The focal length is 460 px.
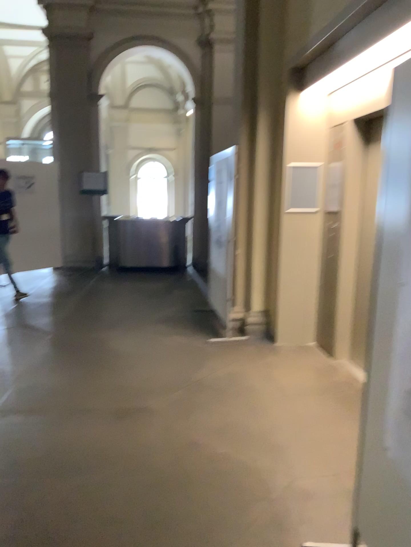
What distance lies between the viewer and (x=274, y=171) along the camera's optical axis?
15.3ft

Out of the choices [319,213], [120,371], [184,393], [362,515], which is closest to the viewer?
[362,515]

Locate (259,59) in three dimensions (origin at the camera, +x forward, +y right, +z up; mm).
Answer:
(4617, 533, 2151)

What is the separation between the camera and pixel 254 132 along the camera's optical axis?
185 inches

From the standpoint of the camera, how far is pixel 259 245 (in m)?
4.91

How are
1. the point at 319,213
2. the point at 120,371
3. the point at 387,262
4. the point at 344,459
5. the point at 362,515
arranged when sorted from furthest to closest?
the point at 319,213
the point at 120,371
the point at 344,459
the point at 362,515
the point at 387,262

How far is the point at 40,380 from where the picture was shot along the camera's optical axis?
3578 mm

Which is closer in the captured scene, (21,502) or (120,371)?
(21,502)

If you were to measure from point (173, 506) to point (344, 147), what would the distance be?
10.2 ft

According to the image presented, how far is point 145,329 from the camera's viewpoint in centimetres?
495

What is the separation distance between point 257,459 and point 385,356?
4.16ft

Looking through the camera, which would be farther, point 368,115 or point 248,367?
point 248,367

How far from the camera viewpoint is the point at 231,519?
2104 millimetres

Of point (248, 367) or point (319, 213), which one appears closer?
point (248, 367)

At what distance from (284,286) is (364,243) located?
0.94 metres

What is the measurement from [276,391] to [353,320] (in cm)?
104

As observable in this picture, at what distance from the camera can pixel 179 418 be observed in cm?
301

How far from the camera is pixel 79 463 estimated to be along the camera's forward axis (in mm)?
2504

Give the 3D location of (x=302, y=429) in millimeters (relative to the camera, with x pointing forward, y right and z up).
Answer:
(2896, 606, -1003)

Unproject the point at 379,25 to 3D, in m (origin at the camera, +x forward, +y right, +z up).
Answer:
(2.71, 1.03, 1.47)

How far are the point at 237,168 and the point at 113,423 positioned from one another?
2.97 m

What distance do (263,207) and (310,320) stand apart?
1.29 metres

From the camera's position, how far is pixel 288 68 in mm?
4246
